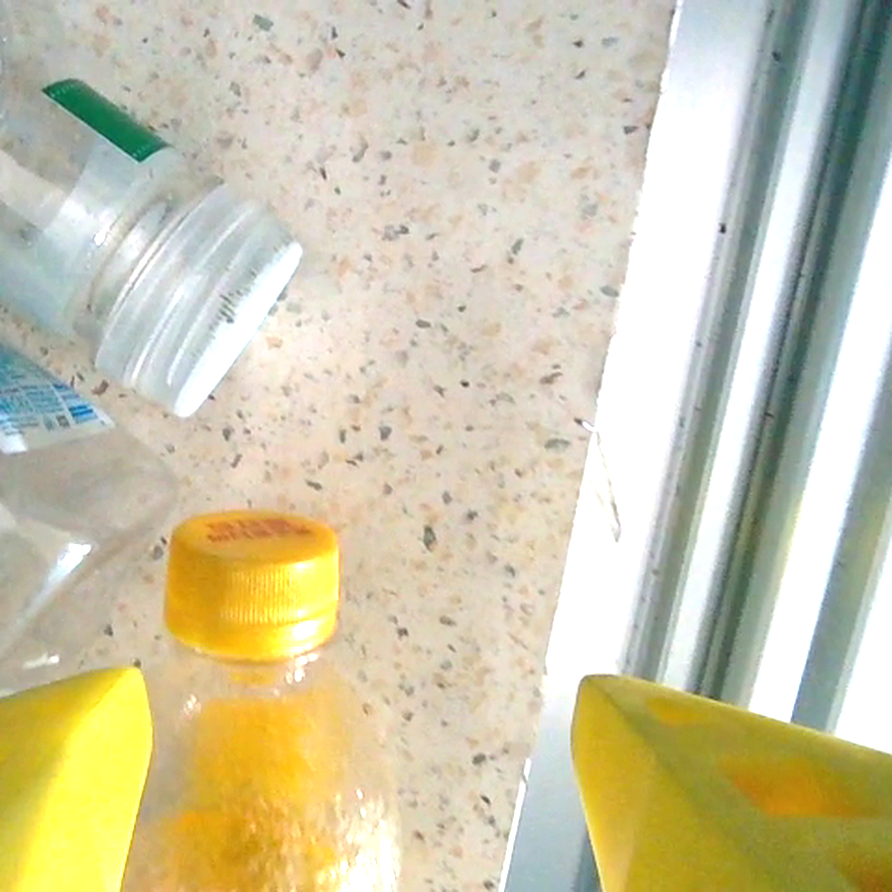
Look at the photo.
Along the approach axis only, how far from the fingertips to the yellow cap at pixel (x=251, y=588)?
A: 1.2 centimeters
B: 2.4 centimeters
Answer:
B
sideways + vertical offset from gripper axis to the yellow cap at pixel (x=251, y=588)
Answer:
Left: 1.7 centimeters, up: 0.0 centimeters
